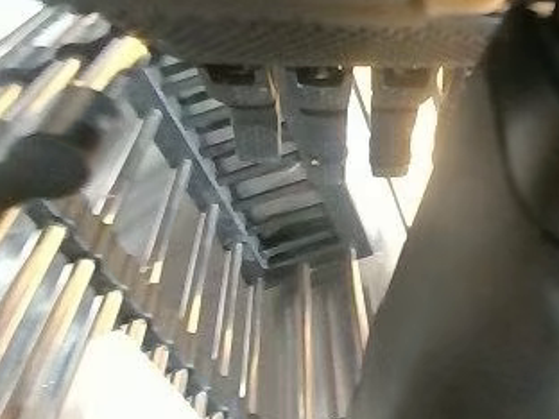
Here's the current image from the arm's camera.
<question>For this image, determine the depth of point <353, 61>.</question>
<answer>79 millimeters.</answer>
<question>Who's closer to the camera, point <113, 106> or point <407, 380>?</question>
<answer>Point <407, 380>.</answer>
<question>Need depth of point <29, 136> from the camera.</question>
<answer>97 millimeters.</answer>
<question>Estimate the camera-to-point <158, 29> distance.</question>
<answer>72 millimeters.</answer>
